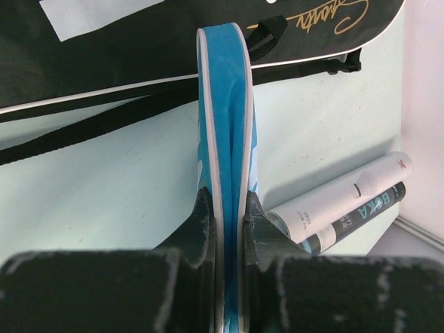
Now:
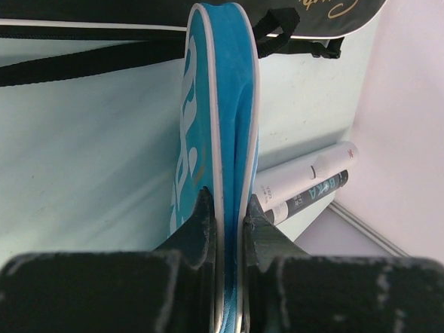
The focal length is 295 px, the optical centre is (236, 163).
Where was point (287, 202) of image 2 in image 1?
[333, 225]
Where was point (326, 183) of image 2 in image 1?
[378, 199]
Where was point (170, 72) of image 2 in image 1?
[179, 117]
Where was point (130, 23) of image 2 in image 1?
[129, 84]
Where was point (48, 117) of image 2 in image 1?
[75, 174]
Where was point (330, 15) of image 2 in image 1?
[337, 31]
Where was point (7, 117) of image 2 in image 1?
[41, 180]
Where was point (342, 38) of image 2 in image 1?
[360, 49]
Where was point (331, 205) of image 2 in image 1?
[397, 221]
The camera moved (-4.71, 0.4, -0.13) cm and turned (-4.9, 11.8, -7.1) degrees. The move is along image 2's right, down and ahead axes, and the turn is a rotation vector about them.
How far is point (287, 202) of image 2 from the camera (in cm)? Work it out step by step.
In image 1: (333, 225)
Lens distortion: small
With the camera's turn undone = (333, 225) rotated by (4.9, -11.8, 7.1) degrees = (262, 204)
Shift in x = 262 - 287 = -25 px
Pixels from centre = 262 - 236 = 26 px
Depth = (focal length × move right - pixels from centre × move ahead) / shift = (295 × (-4.71) - 26 × (-0.13)) / (-25) = (-1389.45 - (-3.38)) / (-25) = -1386.07 / (-25) = 55.4 cm
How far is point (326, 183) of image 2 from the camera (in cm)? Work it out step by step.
In image 1: (378, 199)
Lens distortion: small
With the camera's turn undone = (378, 199) rotated by (4.9, -11.8, 7.1) degrees = (305, 184)
Shift in x = 305 - 326 = -21 px
Pixels from centre = 305 - 236 = 69 px
Depth = (focal length × move right - pixels from centre × move ahead) / shift = (295 × (-4.71) - 69 × (-0.13)) / (-21) = (-1389.45 - (-8.97)) / (-21) = -1380.48 / (-21) = 65.7 cm
